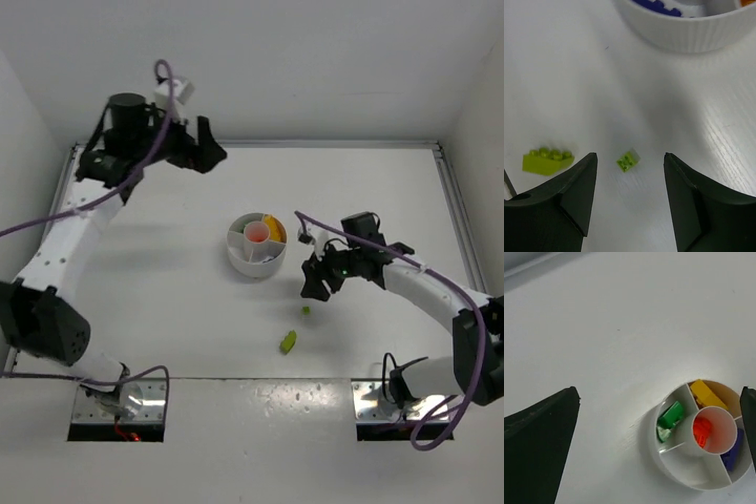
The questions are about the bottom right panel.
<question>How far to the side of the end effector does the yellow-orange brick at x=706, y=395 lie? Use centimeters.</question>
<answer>5.6 cm right</answer>
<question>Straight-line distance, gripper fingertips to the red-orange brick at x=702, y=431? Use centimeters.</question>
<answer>29.0 cm</answer>
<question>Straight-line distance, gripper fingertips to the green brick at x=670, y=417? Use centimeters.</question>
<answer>26.5 cm</answer>
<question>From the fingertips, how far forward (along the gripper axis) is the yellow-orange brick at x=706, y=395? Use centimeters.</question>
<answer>12.9 cm</answer>
